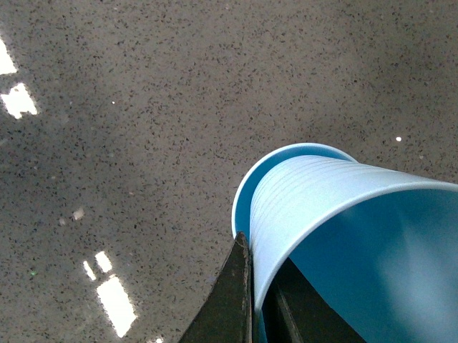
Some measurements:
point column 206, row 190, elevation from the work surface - 0.0 cm.
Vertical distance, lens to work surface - 22.2 cm.
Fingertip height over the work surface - 12.1 cm.
